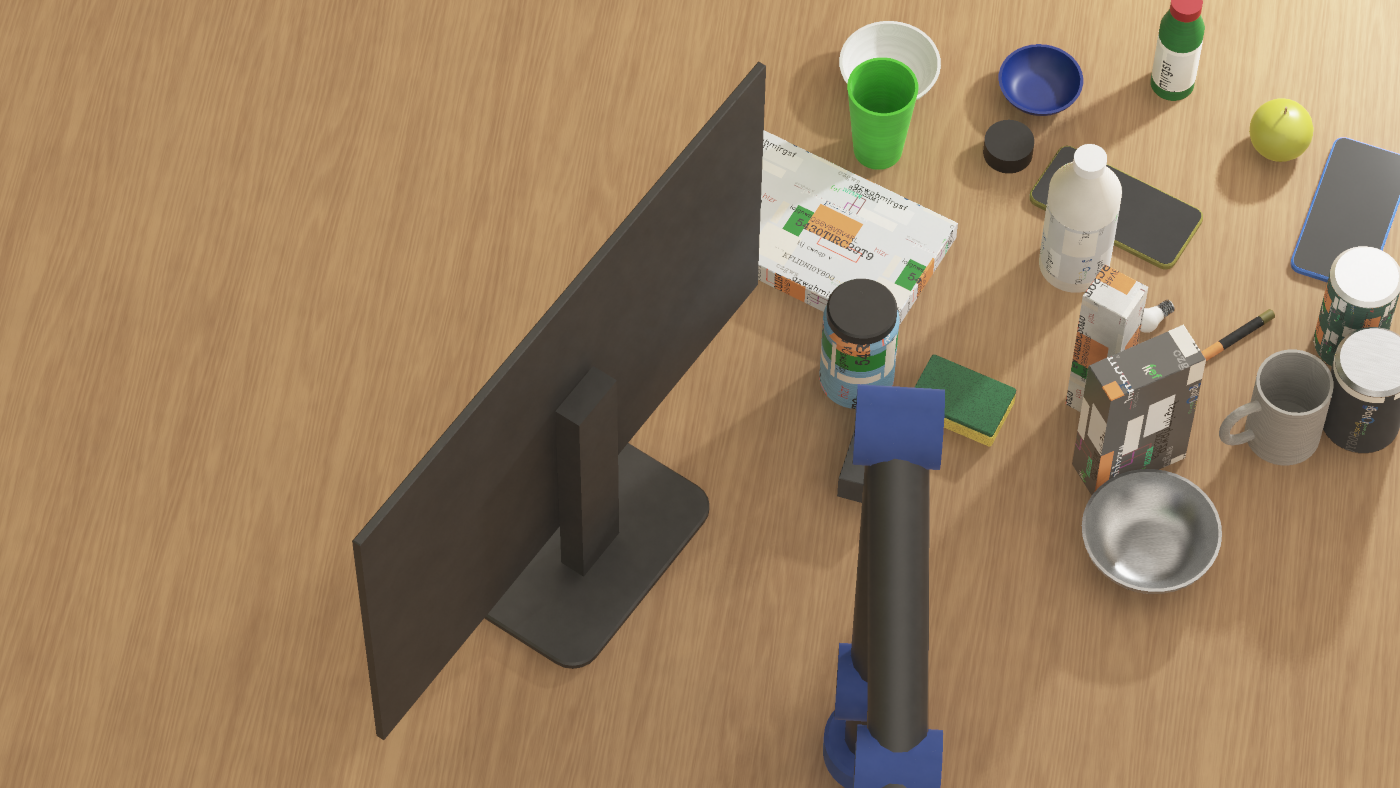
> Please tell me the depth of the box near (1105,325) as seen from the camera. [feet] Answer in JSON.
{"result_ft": 12.7}
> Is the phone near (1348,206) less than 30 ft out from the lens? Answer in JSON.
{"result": true}
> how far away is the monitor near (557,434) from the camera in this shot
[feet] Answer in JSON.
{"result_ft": 12.2}
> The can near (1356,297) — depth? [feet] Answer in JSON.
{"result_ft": 12.9}
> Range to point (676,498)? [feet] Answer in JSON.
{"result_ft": 12.9}
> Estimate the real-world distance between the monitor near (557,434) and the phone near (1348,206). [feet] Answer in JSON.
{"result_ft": 2.8}
